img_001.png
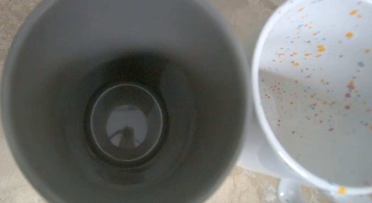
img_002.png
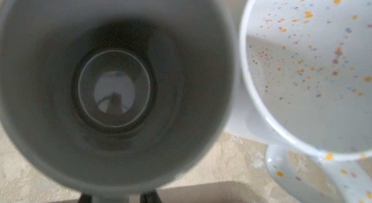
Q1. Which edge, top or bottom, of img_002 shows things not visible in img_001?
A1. Bottom.

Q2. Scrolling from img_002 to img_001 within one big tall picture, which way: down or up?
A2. Up.

